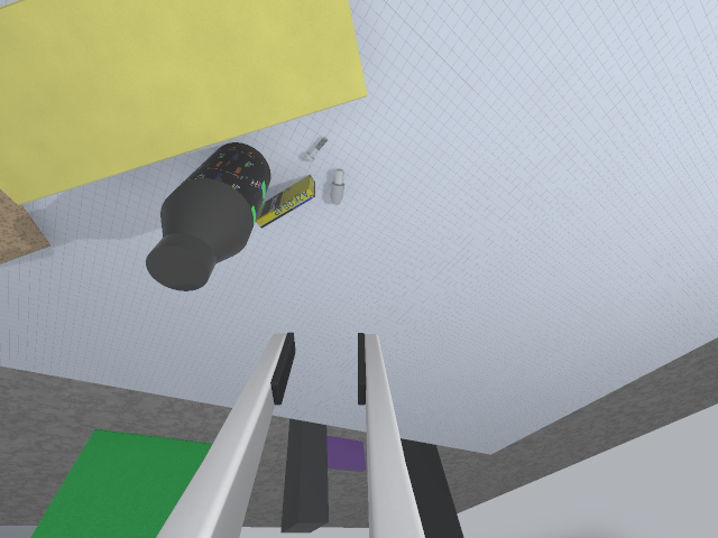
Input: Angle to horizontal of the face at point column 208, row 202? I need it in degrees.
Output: 66
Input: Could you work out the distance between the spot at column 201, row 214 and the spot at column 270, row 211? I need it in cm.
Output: 10.0
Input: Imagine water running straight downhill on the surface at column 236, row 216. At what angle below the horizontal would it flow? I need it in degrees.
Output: 66
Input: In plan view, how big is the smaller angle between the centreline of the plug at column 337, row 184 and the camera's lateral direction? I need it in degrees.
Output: 81
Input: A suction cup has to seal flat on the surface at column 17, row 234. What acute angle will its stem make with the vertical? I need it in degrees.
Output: 56
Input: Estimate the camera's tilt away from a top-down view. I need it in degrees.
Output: 38
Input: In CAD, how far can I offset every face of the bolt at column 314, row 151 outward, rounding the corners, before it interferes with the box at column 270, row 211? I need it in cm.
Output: 1.4
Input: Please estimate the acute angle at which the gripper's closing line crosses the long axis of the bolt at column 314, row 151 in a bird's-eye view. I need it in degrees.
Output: 45
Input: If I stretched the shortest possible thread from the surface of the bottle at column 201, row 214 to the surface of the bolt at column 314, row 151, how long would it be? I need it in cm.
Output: 3.7
